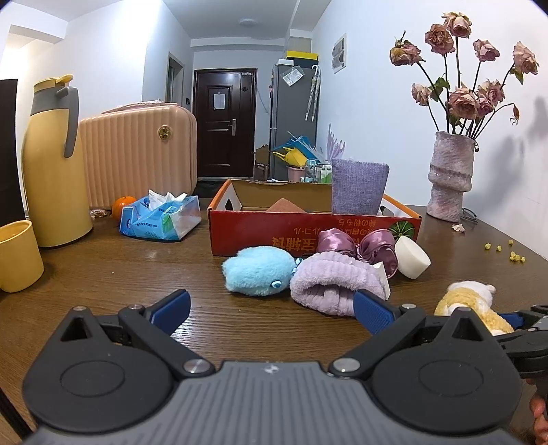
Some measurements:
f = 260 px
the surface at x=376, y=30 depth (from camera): 1212 millimetres
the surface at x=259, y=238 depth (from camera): 357 millimetres
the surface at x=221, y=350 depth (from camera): 205 millimetres
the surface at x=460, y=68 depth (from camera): 607 millimetres
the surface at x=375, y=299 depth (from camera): 115 millimetres
